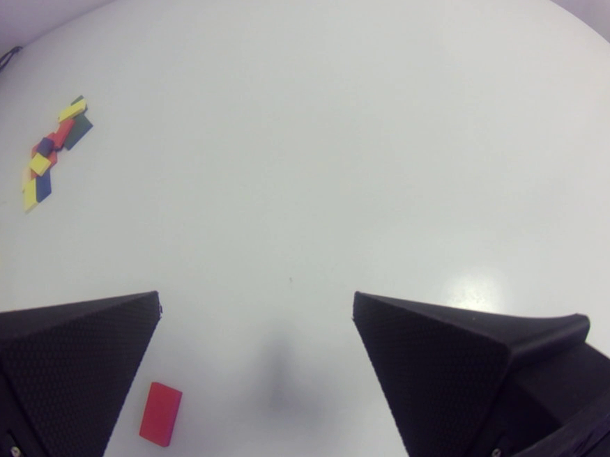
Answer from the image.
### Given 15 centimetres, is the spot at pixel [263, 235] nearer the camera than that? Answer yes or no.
no

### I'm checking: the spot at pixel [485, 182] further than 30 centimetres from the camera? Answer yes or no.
no

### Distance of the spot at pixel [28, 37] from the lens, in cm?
54.4 centimetres

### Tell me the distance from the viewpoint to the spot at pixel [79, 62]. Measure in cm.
38.4 centimetres

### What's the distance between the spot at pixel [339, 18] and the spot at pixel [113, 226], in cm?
33.2 centimetres

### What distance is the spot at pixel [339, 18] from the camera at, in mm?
317 millimetres

